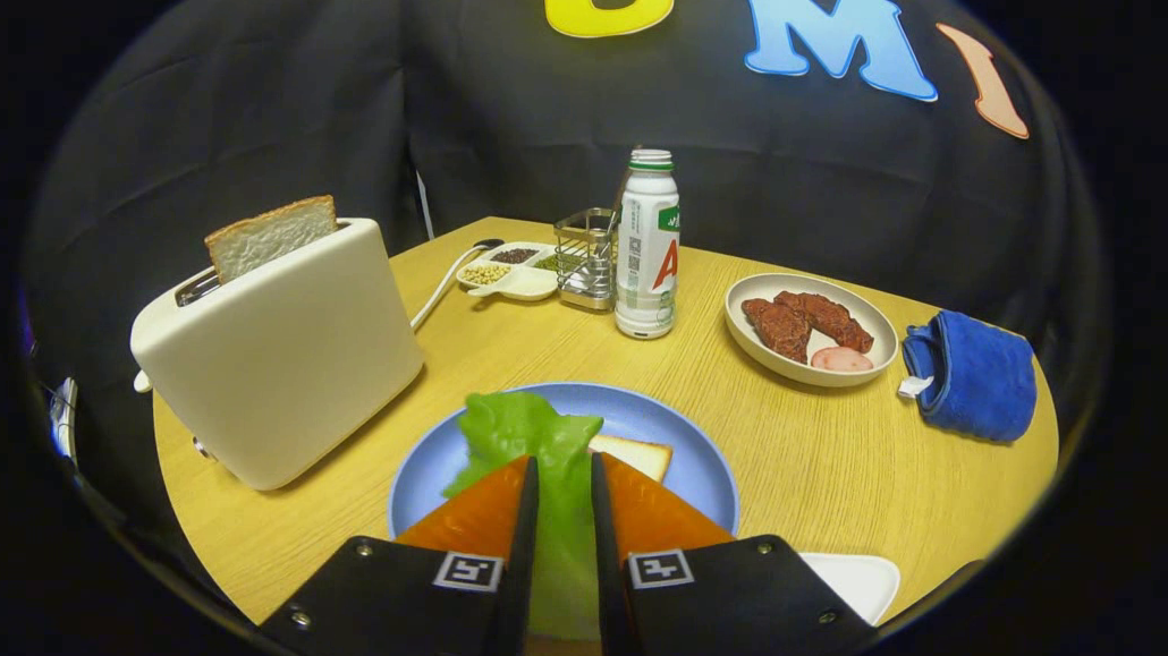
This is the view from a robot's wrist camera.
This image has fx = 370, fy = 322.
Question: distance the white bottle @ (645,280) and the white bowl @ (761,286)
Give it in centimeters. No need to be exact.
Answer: About 19 cm.

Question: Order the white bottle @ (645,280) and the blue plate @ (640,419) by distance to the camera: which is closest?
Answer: The blue plate, by the look of it.

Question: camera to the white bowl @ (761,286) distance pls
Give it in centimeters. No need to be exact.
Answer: 43 cm.

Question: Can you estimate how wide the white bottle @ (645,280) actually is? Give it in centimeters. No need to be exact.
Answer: 6 cm

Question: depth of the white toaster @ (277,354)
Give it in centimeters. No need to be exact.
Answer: 20 cm, roughly.

